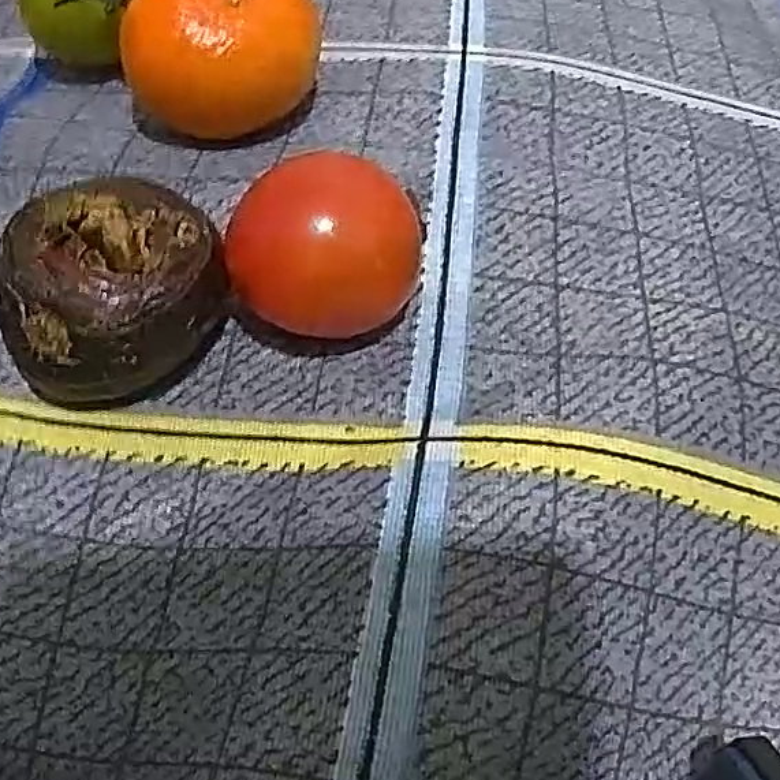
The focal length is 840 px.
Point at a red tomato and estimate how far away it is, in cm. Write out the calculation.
Location: (325, 243)
Endpoints: (224, 234), (421, 256)
Size in the image = √((421 - 224)² + (256 - 234)²) = 198 px
True size ≈ 3.1 cm
Distance from the camera = focal length × true size / size in the image = 840 × 3.1 / 198 = 13.2 cm
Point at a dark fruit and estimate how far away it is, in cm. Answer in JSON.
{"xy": [103, 288], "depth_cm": 12.2}
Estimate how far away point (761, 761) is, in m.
0.093
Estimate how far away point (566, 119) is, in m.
0.166
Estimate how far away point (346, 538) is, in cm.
12.5
